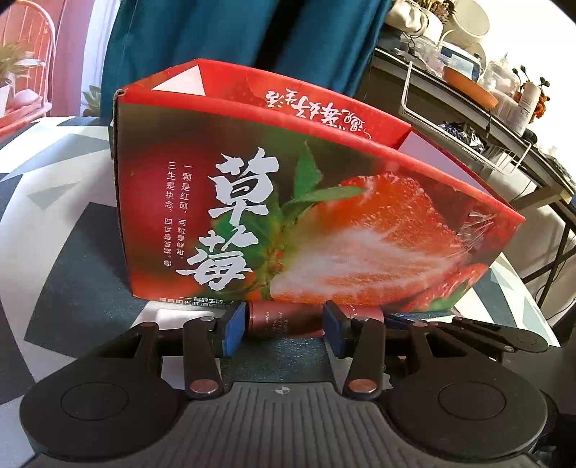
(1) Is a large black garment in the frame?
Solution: no
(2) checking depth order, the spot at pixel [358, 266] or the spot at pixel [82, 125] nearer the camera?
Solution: the spot at pixel [358, 266]
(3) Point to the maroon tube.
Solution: [284, 321]
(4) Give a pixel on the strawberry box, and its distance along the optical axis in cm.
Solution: [324, 223], 13.5 cm
